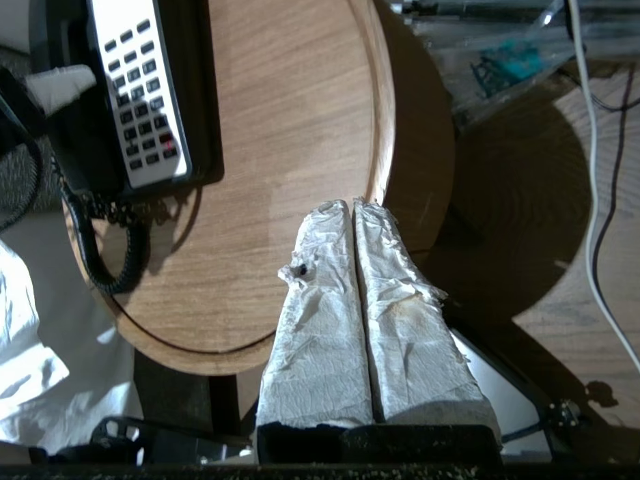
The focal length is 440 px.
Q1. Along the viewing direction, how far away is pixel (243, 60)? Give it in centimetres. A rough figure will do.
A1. 36cm

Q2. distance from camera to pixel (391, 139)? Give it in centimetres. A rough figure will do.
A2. 29cm

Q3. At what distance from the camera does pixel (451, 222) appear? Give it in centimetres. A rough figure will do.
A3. 87cm

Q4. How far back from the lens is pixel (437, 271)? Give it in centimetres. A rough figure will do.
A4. 89cm

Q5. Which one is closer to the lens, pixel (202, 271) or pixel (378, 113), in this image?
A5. pixel (378, 113)

